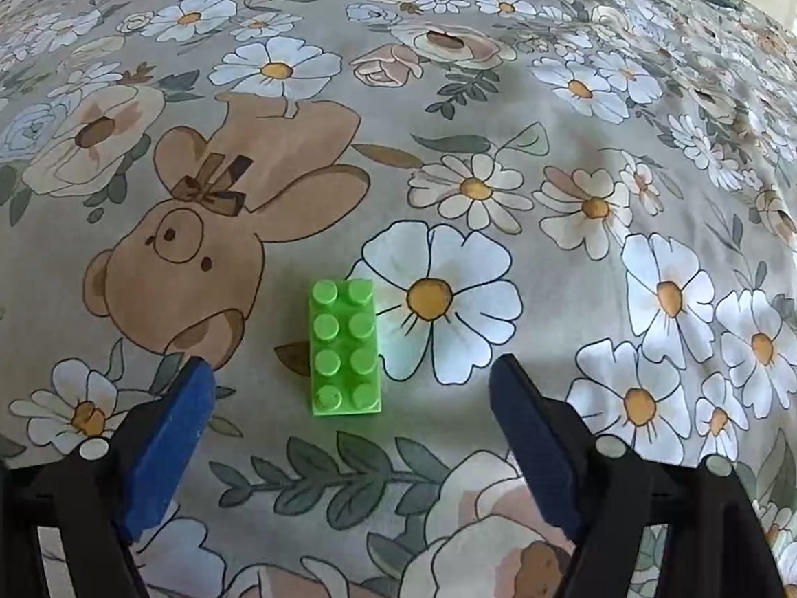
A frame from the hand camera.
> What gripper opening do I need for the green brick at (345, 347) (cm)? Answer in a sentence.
The green brick at (345, 347) measures 2.1 centimeters across.
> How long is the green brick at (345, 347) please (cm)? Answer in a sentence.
The true length of the green brick at (345, 347), not its pixel size, is 4.1 centimeters.
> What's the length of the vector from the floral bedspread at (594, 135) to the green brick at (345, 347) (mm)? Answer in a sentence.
The distance of the floral bedspread at (594, 135) from the green brick at (345, 347) is about 195 millimeters.
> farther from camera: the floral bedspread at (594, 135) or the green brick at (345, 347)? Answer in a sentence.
Measured from the camera, the farther of the floral bedspread at (594, 135) and the green brick at (345, 347) is the floral bedspread.
